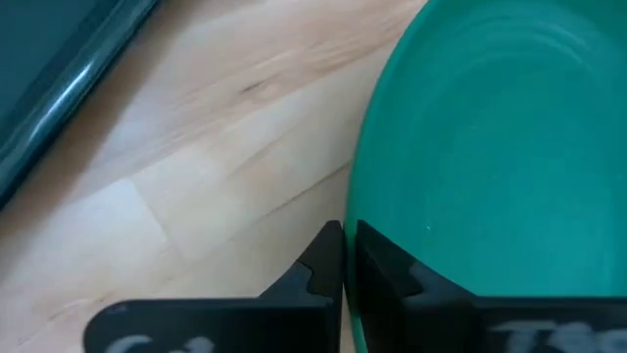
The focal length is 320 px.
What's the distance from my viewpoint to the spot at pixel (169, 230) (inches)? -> 4.9 in
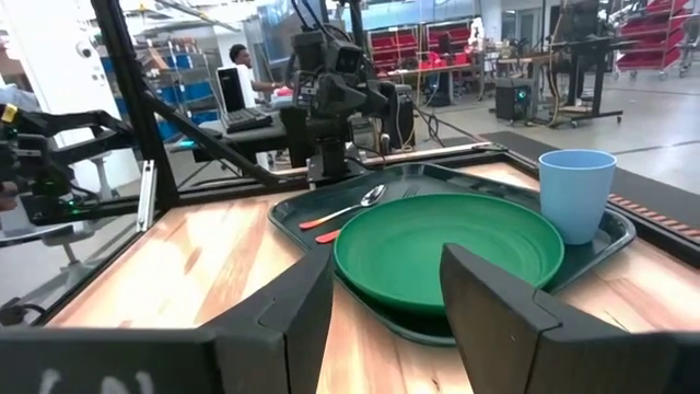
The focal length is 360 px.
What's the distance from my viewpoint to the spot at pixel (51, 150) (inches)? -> 27.8 in
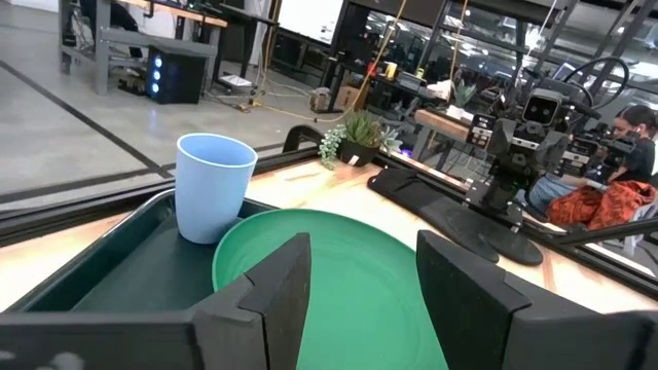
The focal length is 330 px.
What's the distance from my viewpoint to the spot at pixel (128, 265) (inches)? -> 11.8 in
